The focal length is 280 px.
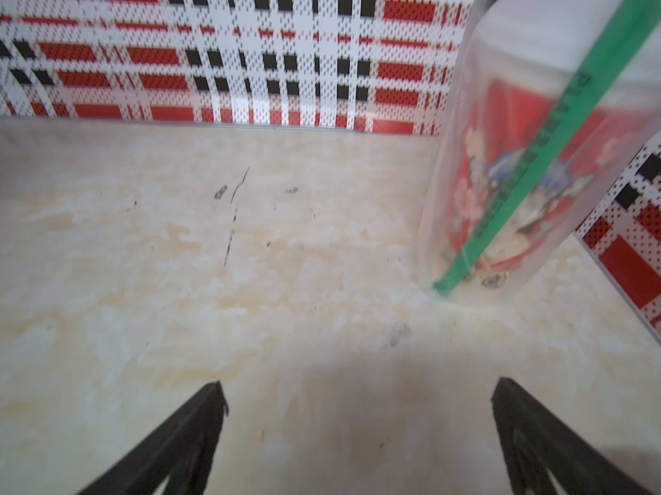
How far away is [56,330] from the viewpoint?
21.3cm

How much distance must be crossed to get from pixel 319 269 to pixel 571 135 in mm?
188

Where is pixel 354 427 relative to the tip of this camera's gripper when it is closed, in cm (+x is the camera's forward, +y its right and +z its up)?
(7.2, 0.6, -5.1)

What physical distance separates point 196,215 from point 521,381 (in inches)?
12.33

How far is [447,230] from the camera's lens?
0.191 meters

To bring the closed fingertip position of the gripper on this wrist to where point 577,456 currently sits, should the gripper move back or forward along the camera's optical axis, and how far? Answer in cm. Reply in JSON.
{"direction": "back", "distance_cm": 3.5}

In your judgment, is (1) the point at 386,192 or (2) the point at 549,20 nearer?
(2) the point at 549,20

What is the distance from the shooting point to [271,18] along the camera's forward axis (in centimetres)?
38.1

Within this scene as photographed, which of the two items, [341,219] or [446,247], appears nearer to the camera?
[446,247]

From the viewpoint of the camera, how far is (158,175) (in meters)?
0.341

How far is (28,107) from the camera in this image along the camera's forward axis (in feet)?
1.570

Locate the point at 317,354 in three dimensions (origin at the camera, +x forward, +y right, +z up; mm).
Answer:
(197, -8, -70)

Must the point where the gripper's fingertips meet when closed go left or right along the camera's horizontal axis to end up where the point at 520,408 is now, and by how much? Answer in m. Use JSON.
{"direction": "right", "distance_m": 0.048}

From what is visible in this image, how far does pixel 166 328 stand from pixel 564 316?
0.311 meters

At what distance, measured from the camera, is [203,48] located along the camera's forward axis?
0.411 metres

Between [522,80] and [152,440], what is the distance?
16.8 centimetres

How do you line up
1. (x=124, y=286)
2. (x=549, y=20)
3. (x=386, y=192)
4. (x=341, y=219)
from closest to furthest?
(x=549, y=20), (x=124, y=286), (x=341, y=219), (x=386, y=192)

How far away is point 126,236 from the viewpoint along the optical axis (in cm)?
27.5

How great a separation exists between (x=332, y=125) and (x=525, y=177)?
1.294 ft

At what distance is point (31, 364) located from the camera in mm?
197

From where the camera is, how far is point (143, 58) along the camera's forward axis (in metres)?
0.423

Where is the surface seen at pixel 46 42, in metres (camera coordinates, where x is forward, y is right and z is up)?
(0.416, -0.392, 0.266)

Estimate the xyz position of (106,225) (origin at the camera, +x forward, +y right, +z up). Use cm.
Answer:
(28.5, -21.3, 2.0)

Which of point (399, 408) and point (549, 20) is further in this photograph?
point (399, 408)

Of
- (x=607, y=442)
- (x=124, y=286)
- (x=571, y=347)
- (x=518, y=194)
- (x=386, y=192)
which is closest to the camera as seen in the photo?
(x=518, y=194)

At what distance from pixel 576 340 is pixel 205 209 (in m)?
0.352

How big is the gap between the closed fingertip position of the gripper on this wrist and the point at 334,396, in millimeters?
93
